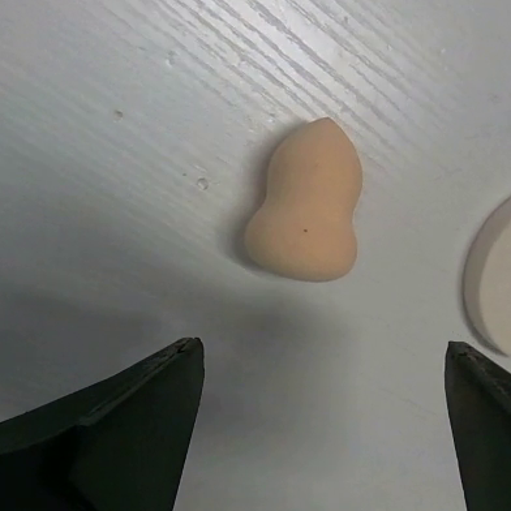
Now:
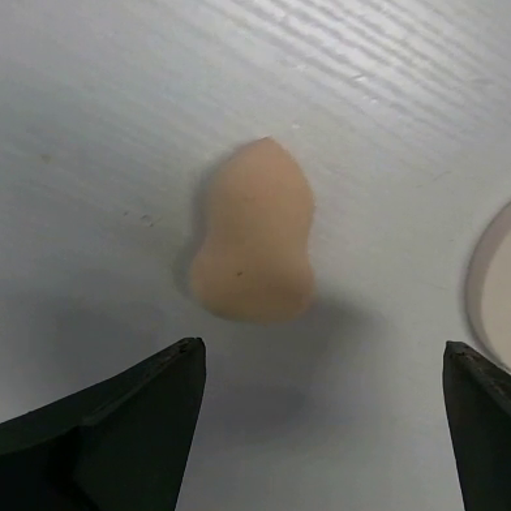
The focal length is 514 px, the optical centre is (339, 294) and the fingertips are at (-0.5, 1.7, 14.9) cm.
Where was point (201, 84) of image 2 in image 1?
[271, 64]
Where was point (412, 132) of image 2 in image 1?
[436, 131]
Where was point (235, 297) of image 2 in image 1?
[298, 253]
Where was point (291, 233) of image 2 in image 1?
[343, 203]
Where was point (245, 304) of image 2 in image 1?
[305, 260]
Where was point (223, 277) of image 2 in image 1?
[289, 232]
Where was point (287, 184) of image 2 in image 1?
[344, 159]
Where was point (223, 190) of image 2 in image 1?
[290, 157]
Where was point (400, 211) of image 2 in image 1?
[420, 199]
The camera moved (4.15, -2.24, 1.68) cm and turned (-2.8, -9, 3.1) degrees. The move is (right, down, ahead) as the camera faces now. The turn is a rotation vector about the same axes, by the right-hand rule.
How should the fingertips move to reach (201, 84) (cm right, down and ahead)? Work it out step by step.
In image 1: (271, 64)
Lens distortion: small
With the camera's turn undone = (271, 64) rotated by (2.8, 9, -3.1) degrees = (338, 38)
Shift in x = 338 - 201 = 137 px
Pixels from centre = 338 - 339 = -1 px
Depth = (focal length · move right - pixels from centre · move ahead) / shift = (514 · 4.15 - (-1) · 1.68) / 137 = (2133.1 - (-1.68)) / 137 = 2134.78 / 137 = 15.6 cm
Right of the camera = (x - centre x) · depth / focal length = (201 - 339) · 15.6 / 514 = -4.2 cm
Down from the camera = (y - centre y) · depth / focal length = (84 - 294) · 15.6 / 514 = -6.4 cm
From the fingertips = (right, down, depth) - fingertips = (-4.2, -6.4, 15.6) - (-0.5, 1.7, 14.9) = (-3.7, -8.1, 0.7) cm
Would closing now pinch that exact spot? no
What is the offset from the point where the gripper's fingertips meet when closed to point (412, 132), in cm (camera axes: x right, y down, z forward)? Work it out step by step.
In image 1: (436, 131)
Lens distortion: small
With the camera's turn undone = (436, 131) rotated by (2.8, 9, -3.1) degrees = (515, 88)
Shift in x = 515 - 412 = 103 px
Pixels from centre = 515 - 339 = 176 px
Depth = (focal length · move right - pixels from centre · move ahead) / shift = (514 · 4.15 - 176 · 1.68) / 103 = (2133.1 - 295.68) / 103 = 1837.42 / 103 = 17.8 cm
Right of the camera = (x - centre x) · depth / focal length = (412 - 339) · 17.8 / 514 = 2.5 cm
Down from the camera = (y - centre y) · depth / focal length = (132 - 294) · 17.8 / 514 = -5.6 cm
From the fingertips = (right, down, depth) - fingertips = (2.5, -5.6, 17.8) - (-0.5, 1.7, 14.9) = (3.0, -7.3, 2.9) cm
Would closing now pinch that exact spot? no
